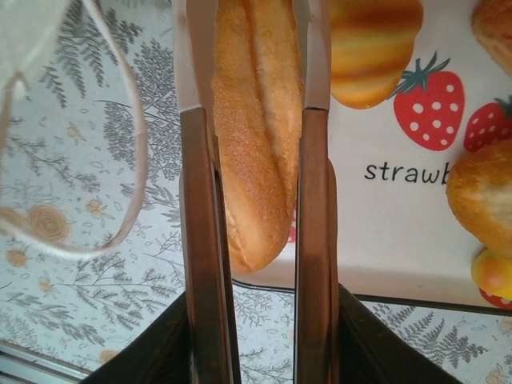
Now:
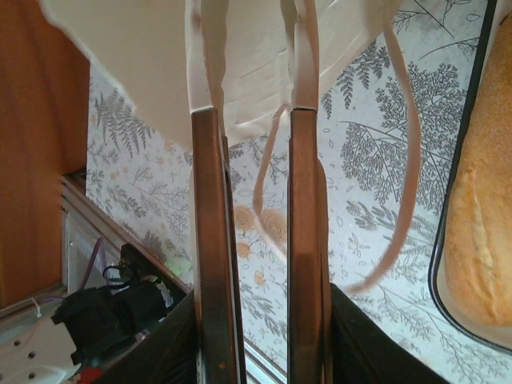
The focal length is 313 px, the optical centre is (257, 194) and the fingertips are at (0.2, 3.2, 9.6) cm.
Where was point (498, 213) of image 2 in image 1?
[227, 178]
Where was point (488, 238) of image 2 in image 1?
[226, 201]
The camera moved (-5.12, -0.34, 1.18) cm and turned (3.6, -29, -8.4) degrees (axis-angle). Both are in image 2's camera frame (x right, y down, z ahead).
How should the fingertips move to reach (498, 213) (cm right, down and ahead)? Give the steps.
Match in image 1: (227, 178)
Lens distortion: small
With the camera's turn undone = (227, 178) rotated by (-3.6, 29, 8.4) degrees = (394, 205)
Shift in x = 394 − 498 = -104 px
Pixels from centre = 394 − 257 = 137 px
Depth = (focal length × move right − pixels from centre × move ahead) / shift = (313 × (-5.12) − 137 × 1.18) / (-104) = (-1602.56 − 161.66) / (-104) = -1764.22 / (-104) = 17.0 cm
Right of the camera ≈ 13.3 cm
Down from the camera ≈ 1.0 cm
From the fingertips = (right, down, depth) − fingertips = (13.3, 1.0, 17.0) − (0.2, 3.2, 9.6) = (13.1, -2.2, 7.4) cm
If I closed now, would that point be between the fingertips? no
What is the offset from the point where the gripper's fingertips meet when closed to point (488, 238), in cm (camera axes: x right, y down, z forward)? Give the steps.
Match in image 1: (226, 201)
Lens distortion: small
With the camera's turn undone = (226, 201) rotated by (-3.6, 29, 8.4) degrees = (389, 230)
Shift in x = 389 − 488 = -99 px
Pixels from centre = 389 − 257 = 132 px
Depth = (focal length × move right − pixels from centre × move ahead) / shift = (313 × (-5.12) − 132 × 1.18) / (-99) = (-1602.56 − 155.76) / (-99) = -1758.32 / (-99) = 17.8 cm
Right of the camera ≈ 13.4 cm
Down from the camera ≈ 2.5 cm
From the fingertips = (right, down, depth) − fingertips = (13.4, 2.5, 17.8) − (0.2, 3.2, 9.6) = (13.2, -0.7, 8.2) cm
If I closed now, would that point be between the fingertips? no
